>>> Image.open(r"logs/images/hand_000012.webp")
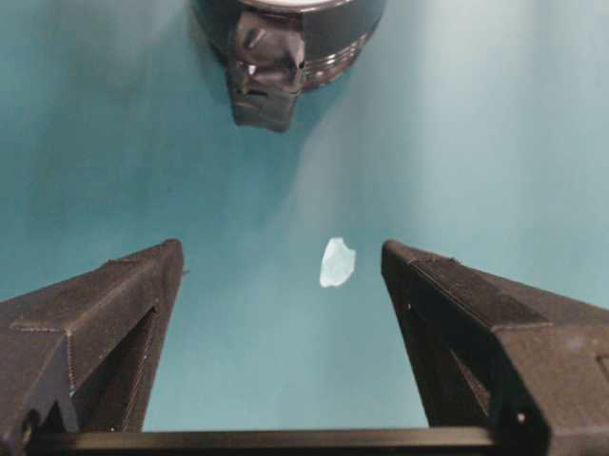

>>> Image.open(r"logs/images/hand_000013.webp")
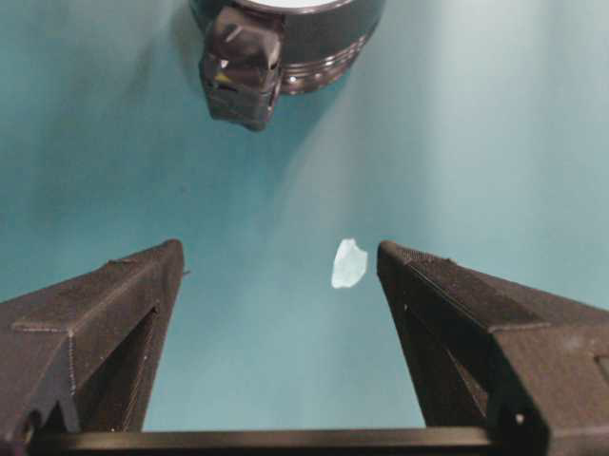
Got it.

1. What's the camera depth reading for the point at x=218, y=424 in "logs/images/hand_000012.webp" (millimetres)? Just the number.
214
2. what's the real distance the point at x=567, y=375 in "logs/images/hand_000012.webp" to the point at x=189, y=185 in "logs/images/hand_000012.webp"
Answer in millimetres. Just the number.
166
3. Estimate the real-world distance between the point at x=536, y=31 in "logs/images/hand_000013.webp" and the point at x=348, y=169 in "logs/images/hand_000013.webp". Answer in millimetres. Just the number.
97
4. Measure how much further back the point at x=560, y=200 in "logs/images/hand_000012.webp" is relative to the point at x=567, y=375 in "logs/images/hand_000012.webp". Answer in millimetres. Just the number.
145
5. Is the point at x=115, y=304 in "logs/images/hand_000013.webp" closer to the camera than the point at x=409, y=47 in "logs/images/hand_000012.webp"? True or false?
True.
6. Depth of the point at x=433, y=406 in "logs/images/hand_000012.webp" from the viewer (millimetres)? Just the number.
131
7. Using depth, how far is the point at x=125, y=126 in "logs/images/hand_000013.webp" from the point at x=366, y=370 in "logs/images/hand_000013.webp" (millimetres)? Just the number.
128
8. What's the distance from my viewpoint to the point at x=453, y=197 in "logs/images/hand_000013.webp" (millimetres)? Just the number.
230
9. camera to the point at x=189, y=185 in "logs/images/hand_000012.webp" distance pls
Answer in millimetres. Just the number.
230
